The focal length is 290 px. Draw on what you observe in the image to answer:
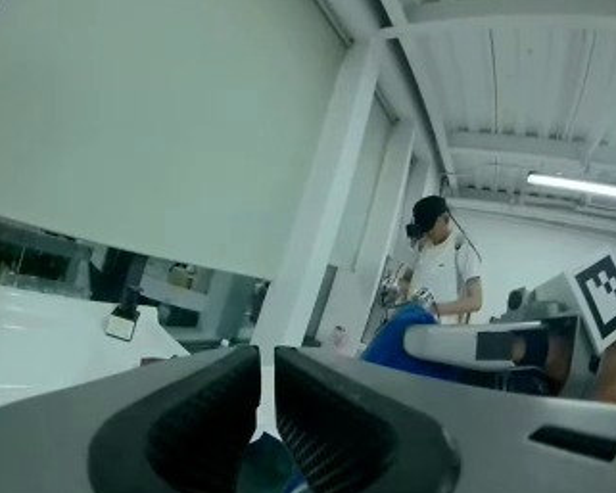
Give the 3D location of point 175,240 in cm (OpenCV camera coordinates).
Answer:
(-49.3, -1.4, 101.1)

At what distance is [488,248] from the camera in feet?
12.62

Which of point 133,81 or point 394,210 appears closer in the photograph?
point 133,81

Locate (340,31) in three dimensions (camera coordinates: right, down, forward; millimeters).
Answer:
(249, -1337, 1545)

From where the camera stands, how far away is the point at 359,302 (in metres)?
2.46

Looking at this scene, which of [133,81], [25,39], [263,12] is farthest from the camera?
[263,12]

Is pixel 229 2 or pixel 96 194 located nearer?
pixel 96 194

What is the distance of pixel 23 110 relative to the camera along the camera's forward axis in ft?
1.60

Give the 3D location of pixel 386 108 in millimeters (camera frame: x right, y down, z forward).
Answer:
(717, -1185, 2356)

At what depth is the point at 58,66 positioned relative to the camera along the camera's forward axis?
0.52m

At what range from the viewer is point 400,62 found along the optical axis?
1.95 m

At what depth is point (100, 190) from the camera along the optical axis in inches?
28.85

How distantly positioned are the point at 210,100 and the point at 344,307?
1.98 m

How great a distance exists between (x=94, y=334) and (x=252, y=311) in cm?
137.3

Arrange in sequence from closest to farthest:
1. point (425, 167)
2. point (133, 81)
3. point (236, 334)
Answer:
1. point (133, 81)
2. point (236, 334)
3. point (425, 167)

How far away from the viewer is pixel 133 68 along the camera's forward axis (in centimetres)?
70.0

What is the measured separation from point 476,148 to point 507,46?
4.299 feet

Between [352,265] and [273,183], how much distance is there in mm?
1314

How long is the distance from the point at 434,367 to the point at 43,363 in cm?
64.1

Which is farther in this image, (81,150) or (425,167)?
(425,167)

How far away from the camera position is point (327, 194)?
1.58 metres

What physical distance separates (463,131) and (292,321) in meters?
2.76

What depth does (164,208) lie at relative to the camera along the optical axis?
3.069 ft
